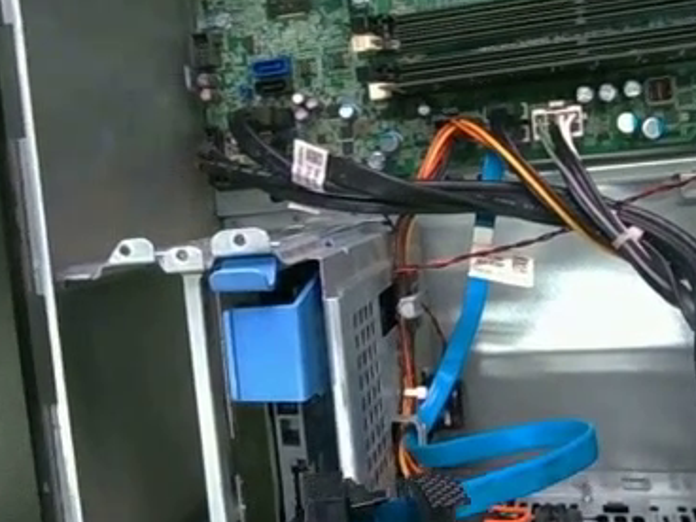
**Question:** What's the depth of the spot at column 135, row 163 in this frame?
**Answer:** About 283 millimetres

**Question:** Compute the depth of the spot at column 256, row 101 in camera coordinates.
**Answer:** About 347 millimetres

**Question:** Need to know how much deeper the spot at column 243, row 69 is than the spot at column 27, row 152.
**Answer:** About 139 millimetres

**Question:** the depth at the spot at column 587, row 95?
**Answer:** About 296 millimetres

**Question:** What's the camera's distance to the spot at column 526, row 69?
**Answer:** About 289 millimetres

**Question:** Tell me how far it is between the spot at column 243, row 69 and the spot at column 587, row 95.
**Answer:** About 155 millimetres

